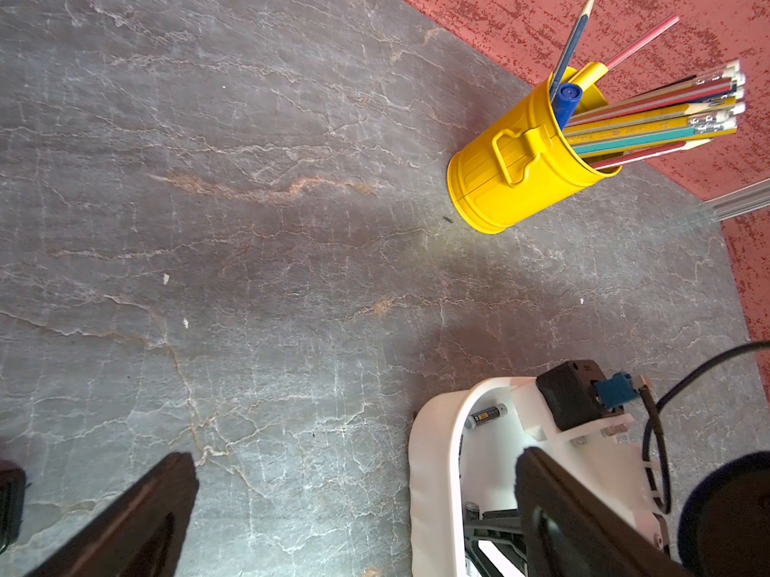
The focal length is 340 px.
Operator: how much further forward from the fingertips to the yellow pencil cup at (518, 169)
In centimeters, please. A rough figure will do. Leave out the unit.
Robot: 22
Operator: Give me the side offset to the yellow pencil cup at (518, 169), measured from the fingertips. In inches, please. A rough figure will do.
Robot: right 5
